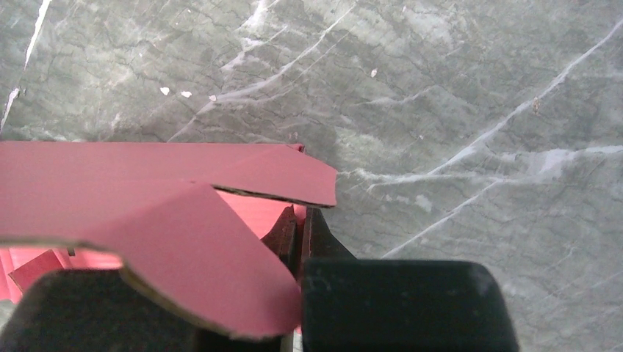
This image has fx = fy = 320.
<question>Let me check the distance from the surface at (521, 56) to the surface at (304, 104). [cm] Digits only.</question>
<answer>9.2</answer>
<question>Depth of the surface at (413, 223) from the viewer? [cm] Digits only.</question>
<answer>14.8</answer>
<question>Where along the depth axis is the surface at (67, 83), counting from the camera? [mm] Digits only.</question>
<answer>157</answer>
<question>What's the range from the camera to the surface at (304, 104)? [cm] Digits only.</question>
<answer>14.4</answer>
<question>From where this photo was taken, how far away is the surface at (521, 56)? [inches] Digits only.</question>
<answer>5.0</answer>
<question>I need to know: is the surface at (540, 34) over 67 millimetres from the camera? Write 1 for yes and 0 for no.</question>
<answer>1</answer>
